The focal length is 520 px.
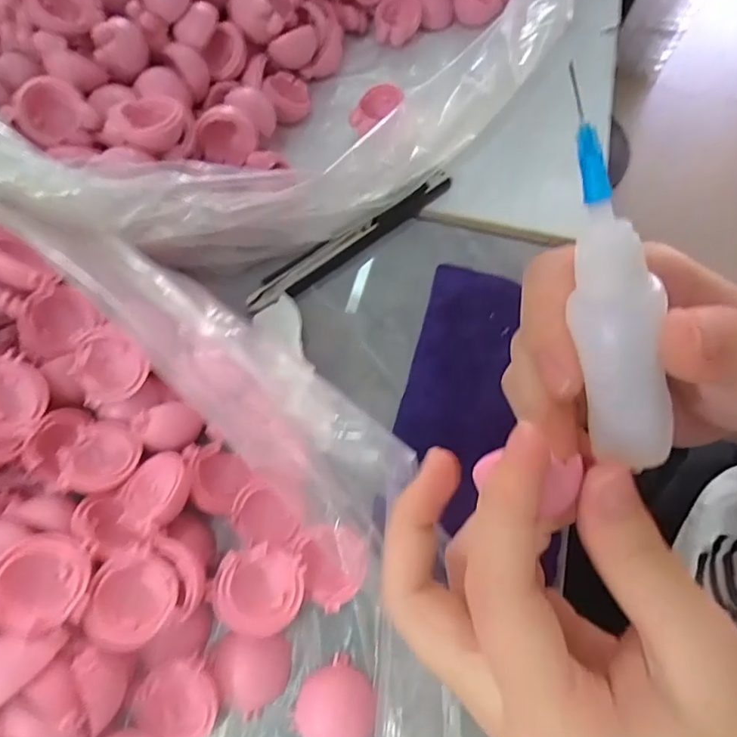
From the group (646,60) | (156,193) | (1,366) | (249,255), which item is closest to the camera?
(1,366)

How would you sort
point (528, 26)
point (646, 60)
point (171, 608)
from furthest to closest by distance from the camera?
point (646, 60) > point (528, 26) > point (171, 608)

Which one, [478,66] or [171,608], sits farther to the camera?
[478,66]

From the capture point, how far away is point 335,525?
0.671ft

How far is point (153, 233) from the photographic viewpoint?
0.734 feet

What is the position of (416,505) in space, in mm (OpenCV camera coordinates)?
(14, 40, 153)

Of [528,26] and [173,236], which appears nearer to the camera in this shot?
[173,236]

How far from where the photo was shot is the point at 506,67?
0.315 m

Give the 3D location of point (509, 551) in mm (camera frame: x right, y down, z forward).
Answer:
(33, 43, 123)

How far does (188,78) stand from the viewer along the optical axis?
27.7 cm

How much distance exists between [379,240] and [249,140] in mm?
82

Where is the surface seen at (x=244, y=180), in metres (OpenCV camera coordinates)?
(-0.056, -0.085, 0.236)

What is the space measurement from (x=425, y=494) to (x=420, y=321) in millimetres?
127

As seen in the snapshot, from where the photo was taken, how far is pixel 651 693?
13.0cm

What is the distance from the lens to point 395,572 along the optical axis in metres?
0.150

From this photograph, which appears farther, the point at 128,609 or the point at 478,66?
the point at 478,66

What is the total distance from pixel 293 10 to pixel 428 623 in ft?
1.069

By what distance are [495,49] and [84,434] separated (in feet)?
1.002

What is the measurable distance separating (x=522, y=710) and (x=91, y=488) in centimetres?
16.2

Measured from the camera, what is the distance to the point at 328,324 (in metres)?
0.259

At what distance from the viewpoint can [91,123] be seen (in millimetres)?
242

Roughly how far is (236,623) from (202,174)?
18.3 centimetres

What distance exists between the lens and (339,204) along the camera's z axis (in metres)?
0.261
